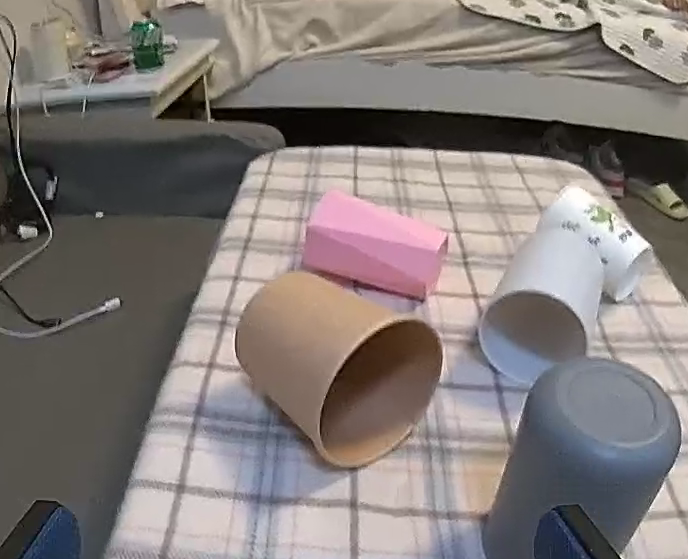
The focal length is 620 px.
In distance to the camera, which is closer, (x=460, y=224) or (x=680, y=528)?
(x=680, y=528)

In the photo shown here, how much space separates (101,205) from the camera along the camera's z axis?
3.354 ft

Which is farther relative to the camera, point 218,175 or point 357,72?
point 357,72

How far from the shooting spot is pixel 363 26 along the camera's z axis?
1591 mm

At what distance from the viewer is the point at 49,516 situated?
0.302ft

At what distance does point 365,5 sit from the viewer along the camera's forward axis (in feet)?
5.142

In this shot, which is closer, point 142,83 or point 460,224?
point 460,224

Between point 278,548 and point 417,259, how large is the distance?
0.756 feet

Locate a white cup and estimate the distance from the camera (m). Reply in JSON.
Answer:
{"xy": [539, 307], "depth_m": 0.369}

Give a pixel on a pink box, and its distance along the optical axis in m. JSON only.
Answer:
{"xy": [376, 254], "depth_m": 0.442}

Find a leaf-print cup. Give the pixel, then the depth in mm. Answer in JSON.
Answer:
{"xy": [604, 247], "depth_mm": 443}

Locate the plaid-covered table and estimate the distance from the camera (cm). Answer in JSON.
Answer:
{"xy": [329, 557], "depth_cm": 27.4}

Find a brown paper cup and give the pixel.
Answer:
[339, 367]

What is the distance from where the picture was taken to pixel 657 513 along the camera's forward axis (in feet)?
0.953

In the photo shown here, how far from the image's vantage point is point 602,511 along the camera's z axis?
0.212 m

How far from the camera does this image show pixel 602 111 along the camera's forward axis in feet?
5.303

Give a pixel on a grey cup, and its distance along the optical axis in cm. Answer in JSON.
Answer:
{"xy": [584, 462], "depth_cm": 20.8}

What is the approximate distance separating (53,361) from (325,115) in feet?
4.648

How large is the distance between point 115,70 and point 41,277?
600 millimetres

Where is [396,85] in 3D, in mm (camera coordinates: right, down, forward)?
(148, -537, 1640)

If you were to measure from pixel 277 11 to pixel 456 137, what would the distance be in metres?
0.737

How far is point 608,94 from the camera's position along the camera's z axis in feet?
5.203

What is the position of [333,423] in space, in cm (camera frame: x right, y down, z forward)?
(-0.6, 8.3, 34.7)
